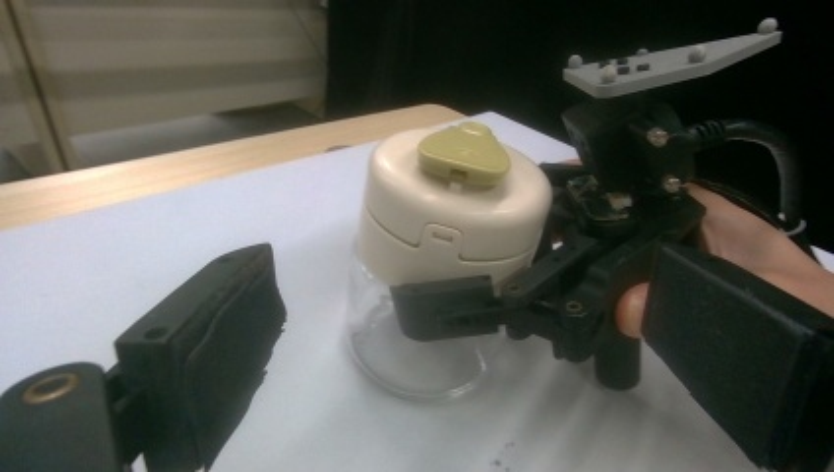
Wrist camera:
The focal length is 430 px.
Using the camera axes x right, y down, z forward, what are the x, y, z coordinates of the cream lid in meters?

(0.013, -0.009, 0.152)

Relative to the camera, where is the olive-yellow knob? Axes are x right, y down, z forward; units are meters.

(0.017, -0.030, 0.156)

